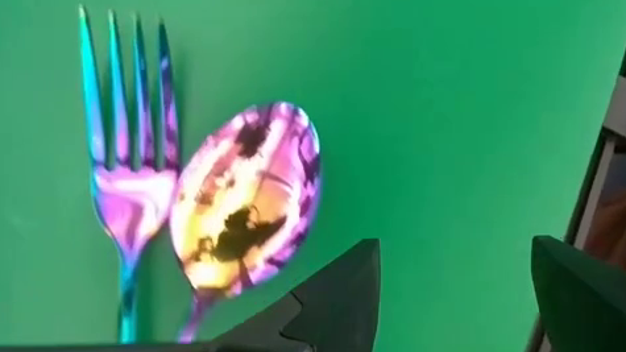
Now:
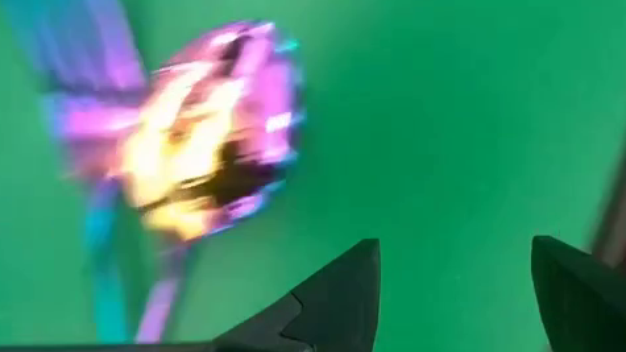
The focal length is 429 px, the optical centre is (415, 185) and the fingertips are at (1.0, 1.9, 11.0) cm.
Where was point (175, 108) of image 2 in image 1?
[204, 178]
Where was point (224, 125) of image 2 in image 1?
[246, 193]
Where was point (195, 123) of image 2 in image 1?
[220, 191]
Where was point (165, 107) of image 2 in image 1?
[195, 177]
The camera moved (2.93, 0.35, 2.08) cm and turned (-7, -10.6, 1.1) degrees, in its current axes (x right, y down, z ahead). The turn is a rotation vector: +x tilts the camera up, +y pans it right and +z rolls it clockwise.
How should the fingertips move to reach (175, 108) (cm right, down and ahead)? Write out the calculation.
In image 1: (204, 178)
Lens distortion: small
Without the rotation = (204, 178) rotated by (7, 10.6, -1.1) degrees = (293, 130)
Parallax in x = 293 - 175 = 118 px
Pixels from centre = 293 - 415 = -122 px
Depth = (focal length * move right - pixels from centre * move ahead) / parallax = (429 * 2.93 - (-122) * 2.08) / 118 = (1256.97 - (-253.76)) / 118 = 1510.73 / 118 = 12.8 cm
Right of the camera = (x - centre x) * depth / focal length = (175 - 415) * 12.8 / 429 = -7.2 cm
Down from the camera = (y - centre y) * depth / focal length = (108 - 185) * 12.8 / 429 = -2.3 cm
Offset = (right, down, depth) - fingertips = (-7.2, -2.3, 12.8) - (1.0, 1.9, 11.0) = (-8.2, -4.2, 1.8) cm
Between the fingers? no
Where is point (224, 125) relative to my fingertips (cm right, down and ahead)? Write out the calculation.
In image 1: (246, 193)
Lens distortion: small
Without the rotation = (246, 193) rotated by (7, 10.6, -1.1) degrees = (332, 144)
Parallax in x = 332 - 224 = 108 px
Pixels from centre = 332 - 415 = -83 px
Depth = (focal length * move right - pixels from centre * move ahead) / parallax = (429 * 2.93 - (-83) * 2.08) / 108 = (1256.97 - (-172.64)) / 108 = 1429.61 / 108 = 13.2 cm
Right of the camera = (x - centre x) * depth / focal length = (224 - 415) * 13.2 / 429 = -5.9 cm
Down from the camera = (y - centre y) * depth / focal length = (125 - 185) * 13.2 / 429 = -1.8 cm
Offset = (right, down, depth) - fingertips = (-5.9, -1.8, 13.2) - (1.0, 1.9, 11.0) = (-6.9, -3.7, 2.2) cm
Between the fingers? no
